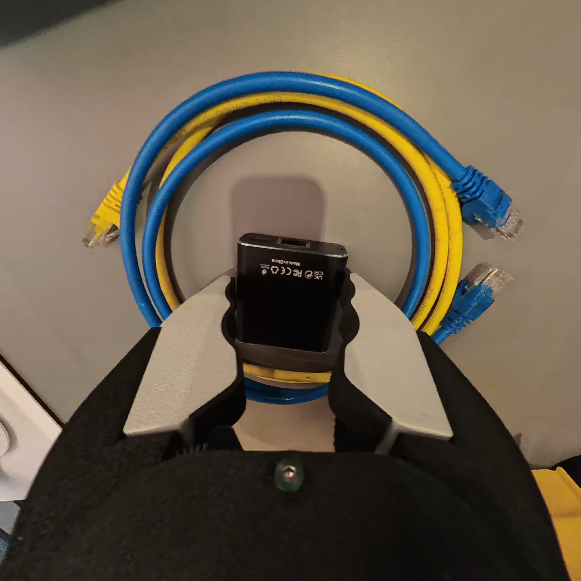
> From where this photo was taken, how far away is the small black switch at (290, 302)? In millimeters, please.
130
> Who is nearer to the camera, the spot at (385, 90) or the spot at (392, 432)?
spot at (392, 432)
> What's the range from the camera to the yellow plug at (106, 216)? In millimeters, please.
126
